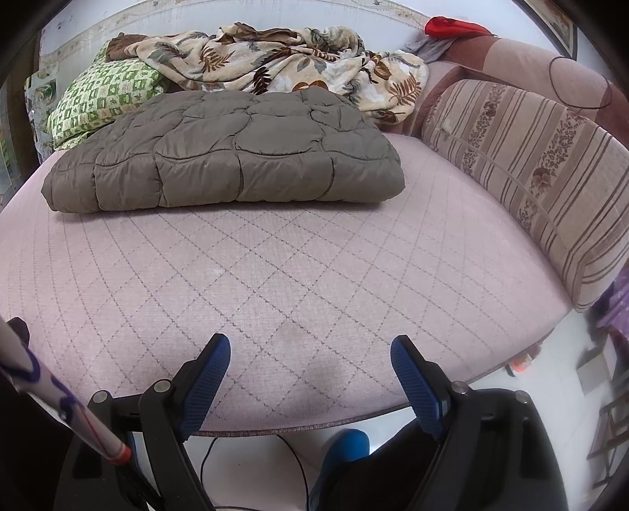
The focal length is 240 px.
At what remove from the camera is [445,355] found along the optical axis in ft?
0.618

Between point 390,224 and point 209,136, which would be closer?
point 209,136

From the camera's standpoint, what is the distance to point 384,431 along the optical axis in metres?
0.508

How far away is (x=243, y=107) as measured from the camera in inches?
11.21

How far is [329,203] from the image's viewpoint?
1.025 ft

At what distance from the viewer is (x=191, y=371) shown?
3.17 inches

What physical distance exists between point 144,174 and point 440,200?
0.453 m

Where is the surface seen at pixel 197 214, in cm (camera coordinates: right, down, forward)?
(-13.6, -6.6, 26.3)

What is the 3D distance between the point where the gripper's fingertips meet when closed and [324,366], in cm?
5.7

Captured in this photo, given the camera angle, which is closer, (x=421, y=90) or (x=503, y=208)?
(x=503, y=208)

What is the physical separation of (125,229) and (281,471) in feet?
1.772

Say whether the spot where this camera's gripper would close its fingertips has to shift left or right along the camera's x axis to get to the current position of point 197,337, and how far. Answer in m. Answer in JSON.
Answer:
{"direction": "left", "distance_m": 0.088}

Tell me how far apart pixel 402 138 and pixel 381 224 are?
551mm

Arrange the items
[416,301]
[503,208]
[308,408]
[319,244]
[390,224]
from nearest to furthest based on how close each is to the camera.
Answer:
[308,408] → [416,301] → [319,244] → [390,224] → [503,208]

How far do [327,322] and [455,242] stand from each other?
0.231 metres

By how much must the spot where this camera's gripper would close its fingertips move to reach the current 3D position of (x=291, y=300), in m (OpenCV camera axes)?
(-0.017, -0.011, 0.071)

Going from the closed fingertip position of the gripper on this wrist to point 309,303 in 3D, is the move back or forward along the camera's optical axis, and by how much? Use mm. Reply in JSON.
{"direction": "forward", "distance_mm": 73}

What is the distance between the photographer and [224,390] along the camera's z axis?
15.0 centimetres

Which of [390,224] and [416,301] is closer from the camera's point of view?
[416,301]

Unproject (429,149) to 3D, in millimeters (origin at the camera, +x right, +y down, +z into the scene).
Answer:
(374, -383, 636)

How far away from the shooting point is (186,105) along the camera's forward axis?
0.905 ft

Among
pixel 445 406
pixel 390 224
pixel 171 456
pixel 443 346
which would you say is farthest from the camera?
pixel 390 224

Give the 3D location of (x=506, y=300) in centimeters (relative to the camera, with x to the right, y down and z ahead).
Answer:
(25.4, 3.9, 23.8)

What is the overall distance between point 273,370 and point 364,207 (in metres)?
0.241

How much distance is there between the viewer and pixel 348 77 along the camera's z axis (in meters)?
0.542

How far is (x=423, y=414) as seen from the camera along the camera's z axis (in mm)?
70

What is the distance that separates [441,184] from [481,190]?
6.63 inches
